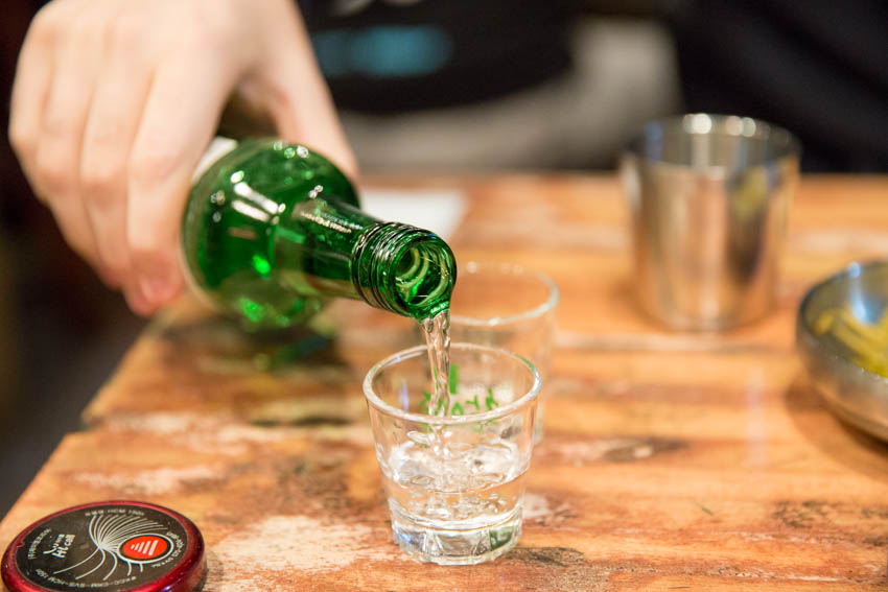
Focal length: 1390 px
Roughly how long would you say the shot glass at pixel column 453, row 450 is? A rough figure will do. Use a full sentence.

The longest side of the shot glass at pixel column 453, row 450 is approximately 6 centimetres.

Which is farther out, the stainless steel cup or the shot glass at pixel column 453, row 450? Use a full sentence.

As for the stainless steel cup and the shot glass at pixel column 453, row 450, the farther away is the stainless steel cup.

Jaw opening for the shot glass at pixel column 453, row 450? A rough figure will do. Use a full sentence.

Width-wise, the shot glass at pixel column 453, row 450 comes in at 5 centimetres.

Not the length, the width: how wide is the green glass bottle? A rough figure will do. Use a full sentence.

To grasp the green glass bottle, the gripper must open about 6 centimetres.

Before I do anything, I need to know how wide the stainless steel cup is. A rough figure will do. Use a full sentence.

The span of the stainless steel cup from edge to edge is 6 centimetres.

